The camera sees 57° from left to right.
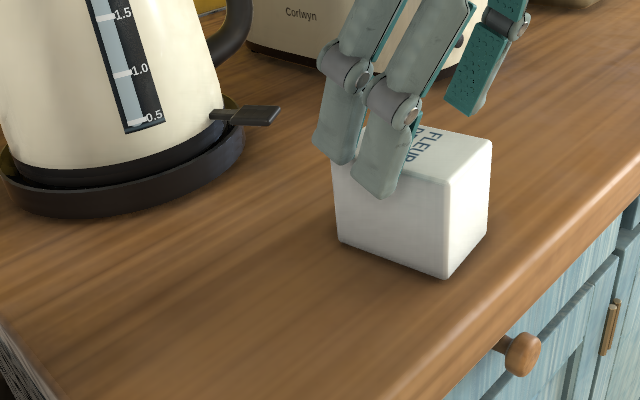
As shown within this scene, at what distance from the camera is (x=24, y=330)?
0.301 meters

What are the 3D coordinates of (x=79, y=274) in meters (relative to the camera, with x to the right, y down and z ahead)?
(-0.138, 0.043, 0.337)

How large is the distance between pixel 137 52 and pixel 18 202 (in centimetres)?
13.9

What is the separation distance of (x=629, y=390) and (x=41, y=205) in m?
0.920

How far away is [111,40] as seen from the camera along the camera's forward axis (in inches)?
13.73

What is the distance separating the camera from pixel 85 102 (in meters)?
0.358

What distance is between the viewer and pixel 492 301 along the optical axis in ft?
0.951

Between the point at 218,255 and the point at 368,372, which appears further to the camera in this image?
the point at 218,255

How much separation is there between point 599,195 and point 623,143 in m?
0.071

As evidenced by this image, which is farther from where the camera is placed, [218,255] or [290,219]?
[290,219]

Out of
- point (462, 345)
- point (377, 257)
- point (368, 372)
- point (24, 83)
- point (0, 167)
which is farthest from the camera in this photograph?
point (0, 167)

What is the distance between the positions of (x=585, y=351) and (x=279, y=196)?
1.340 ft

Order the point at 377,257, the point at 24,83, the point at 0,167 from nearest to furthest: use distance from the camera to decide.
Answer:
the point at 377,257, the point at 24,83, the point at 0,167

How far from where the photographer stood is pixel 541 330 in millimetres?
490

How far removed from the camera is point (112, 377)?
26.8 cm

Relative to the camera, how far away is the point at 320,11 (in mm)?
532

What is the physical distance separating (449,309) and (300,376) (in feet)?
0.262

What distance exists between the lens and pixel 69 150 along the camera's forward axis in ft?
1.218

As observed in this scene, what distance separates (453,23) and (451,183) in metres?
0.086

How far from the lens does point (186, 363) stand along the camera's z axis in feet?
0.889

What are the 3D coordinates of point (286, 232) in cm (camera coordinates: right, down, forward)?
(-2.0, 2.0, 35.2)

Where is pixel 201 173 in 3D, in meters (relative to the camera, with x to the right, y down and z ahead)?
(-0.081, -0.018, 0.402)

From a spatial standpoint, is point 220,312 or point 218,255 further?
point 218,255
